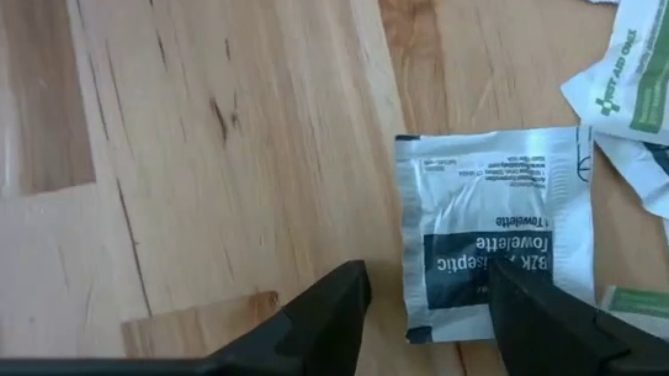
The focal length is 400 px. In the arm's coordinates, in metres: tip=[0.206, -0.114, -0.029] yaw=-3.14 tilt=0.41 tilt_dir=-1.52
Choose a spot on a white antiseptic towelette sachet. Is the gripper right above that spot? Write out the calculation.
White antiseptic towelette sachet: at (498, 233)
Where the gripper would land: (431, 283)
Offset right in the image ~ 0.015 m
Offset up in the image ~ 0.013 m
Image right, in the arm's axes = (cos(yaw), sin(yaw)) = (cos(-3.14), sin(-3.14)) = (-1.000, -0.002)
Image up, in the arm's axes = (-sin(yaw), cos(yaw)) = (0.002, -1.000)
Move = offset right * image right + offset up * image up = 0.015 * (-1.000, -0.002) + 0.013 * (0.002, -1.000) = (-0.015, -0.013) m
Goal = tip + move = (0.206, -0.114) + (-0.015, -0.013) = (0.191, -0.127) m
Distance to move = sqrt((-0.015)**2 + (-0.013)**2) = 0.01985 m
Lined up (within 0.02 m)? 0.01985 < 0.02, so yes
